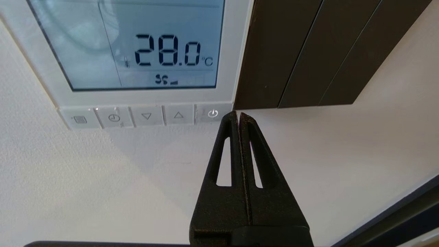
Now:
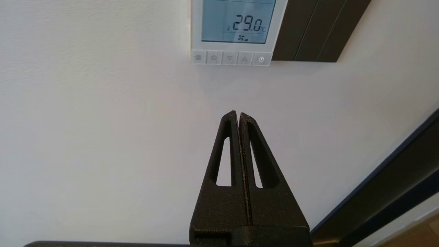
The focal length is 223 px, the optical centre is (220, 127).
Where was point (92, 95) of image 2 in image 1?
out of view
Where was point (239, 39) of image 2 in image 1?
[158, 82]
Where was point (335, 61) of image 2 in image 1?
[352, 102]
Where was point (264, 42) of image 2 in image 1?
[213, 84]
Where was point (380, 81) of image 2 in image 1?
[411, 120]
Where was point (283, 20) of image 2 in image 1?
[249, 41]
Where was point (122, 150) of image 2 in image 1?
[18, 236]
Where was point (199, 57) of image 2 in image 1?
[81, 118]
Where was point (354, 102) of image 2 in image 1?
[370, 148]
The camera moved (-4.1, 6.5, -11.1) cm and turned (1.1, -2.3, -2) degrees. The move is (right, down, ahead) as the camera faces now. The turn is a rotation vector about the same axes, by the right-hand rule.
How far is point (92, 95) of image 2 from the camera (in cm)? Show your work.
Match in image 1: out of view, so can't triangulate
Depth ≈ 25.2 cm
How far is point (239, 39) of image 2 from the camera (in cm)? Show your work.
Match in image 1: (158, 82)
Lens distortion: small
With the camera's turn undone = (158, 82) rotated by (-1.1, 2.3, 2) degrees = (169, 85)
Shift in x = 169 - 239 = -70 px
Pixels from centre = 169 - 220 = -51 px
Depth = (focal length × move right - pixels from centre × move ahead) / shift = (223 × (-4.1) - (-51) × (-11.1)) / (-70) = (-914.3 - 566.1) / (-70) = -1480.4 / (-70) = 21.1 cm
